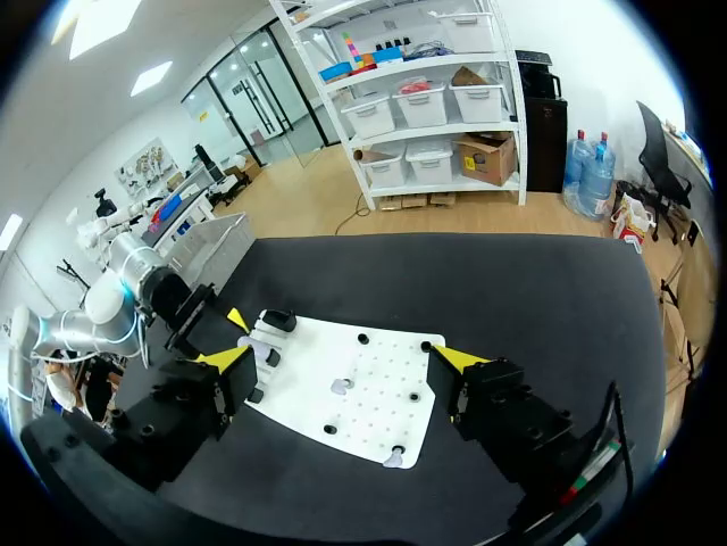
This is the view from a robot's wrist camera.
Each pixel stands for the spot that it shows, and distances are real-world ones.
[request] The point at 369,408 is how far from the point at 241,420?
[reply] Roughly 193 mm in a straight line.
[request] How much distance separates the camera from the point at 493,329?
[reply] Around 240 mm.
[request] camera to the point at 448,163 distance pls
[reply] It's 1322 mm away.
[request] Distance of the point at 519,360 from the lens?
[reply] Looks like 202 mm.
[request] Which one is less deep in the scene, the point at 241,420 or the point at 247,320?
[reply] The closer one is the point at 241,420.
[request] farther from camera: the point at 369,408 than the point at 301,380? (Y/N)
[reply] N.
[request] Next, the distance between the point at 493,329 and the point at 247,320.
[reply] Straight line: 397 mm.
